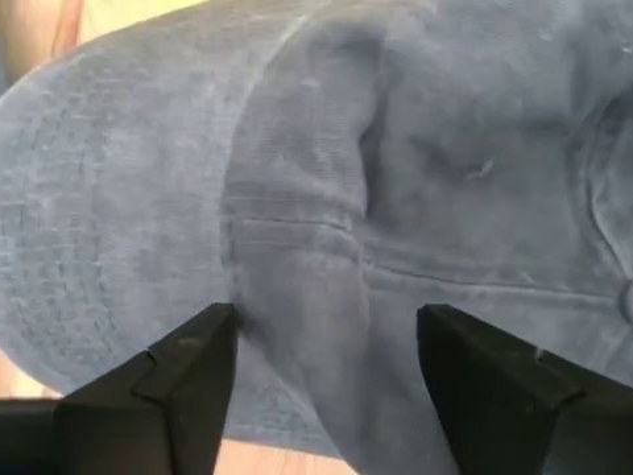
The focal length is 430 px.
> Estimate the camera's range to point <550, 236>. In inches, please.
4.9
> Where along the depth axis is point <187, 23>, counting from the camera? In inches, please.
4.8
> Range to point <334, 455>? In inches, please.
4.7
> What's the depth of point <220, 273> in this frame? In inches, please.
4.4
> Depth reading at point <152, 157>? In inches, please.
4.3
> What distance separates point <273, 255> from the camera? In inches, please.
4.3
